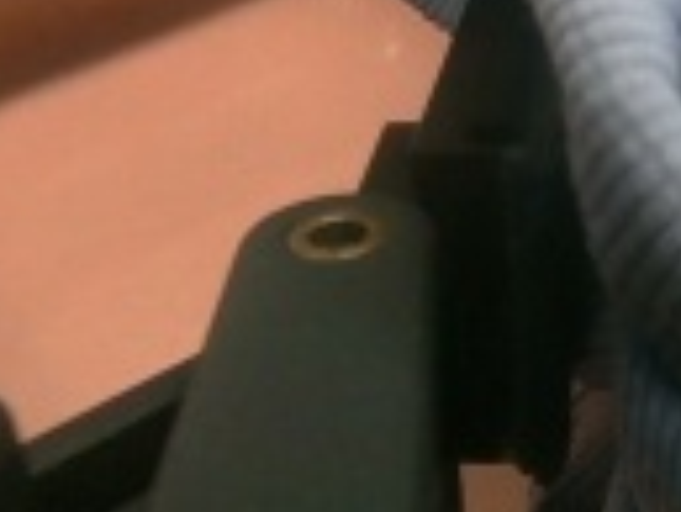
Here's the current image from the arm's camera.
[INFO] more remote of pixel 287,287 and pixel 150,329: pixel 150,329
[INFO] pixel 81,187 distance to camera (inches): 11
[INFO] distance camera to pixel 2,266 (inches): 10
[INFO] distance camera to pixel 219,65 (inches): 11
